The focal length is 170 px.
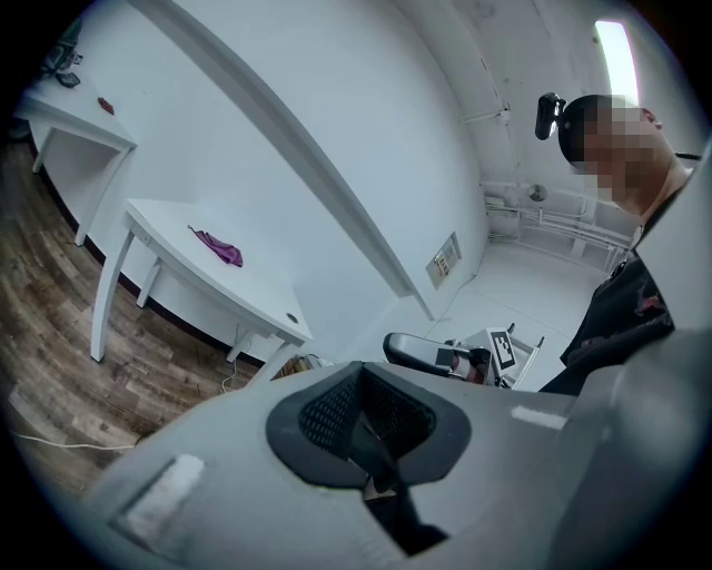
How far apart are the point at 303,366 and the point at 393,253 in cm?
110.9

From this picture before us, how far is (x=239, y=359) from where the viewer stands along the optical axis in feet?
3.461

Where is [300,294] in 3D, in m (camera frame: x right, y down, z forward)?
(-0.404, 0.106, 1.157)

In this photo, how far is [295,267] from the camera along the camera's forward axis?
1.076 metres

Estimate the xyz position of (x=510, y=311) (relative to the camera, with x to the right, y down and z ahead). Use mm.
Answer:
(1752, 366, 1532)

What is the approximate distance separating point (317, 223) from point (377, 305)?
920mm

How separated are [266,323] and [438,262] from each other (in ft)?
5.366

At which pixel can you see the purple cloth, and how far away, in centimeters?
[221, 247], 58.0 centimeters

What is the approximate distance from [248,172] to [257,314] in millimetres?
811

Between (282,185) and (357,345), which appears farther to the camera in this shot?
(357,345)

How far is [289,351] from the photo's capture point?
63.3cm

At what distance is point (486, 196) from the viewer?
1.658 metres

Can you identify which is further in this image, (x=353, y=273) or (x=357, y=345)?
(x=357, y=345)

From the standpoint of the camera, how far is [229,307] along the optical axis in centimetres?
46.0

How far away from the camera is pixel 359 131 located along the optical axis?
32.60 inches

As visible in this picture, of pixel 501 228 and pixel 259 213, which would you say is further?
pixel 501 228

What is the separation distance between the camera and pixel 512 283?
166.7cm

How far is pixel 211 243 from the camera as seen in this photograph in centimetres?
53.0
